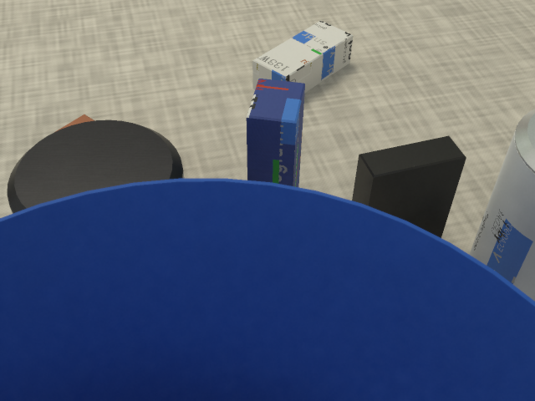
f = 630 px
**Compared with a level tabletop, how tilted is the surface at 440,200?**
90 degrees

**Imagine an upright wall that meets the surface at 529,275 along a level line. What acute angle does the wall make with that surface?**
0 degrees

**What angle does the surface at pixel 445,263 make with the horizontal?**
90 degrees

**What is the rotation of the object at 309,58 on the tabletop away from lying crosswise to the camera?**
47 degrees

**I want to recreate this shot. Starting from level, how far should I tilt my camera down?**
46 degrees

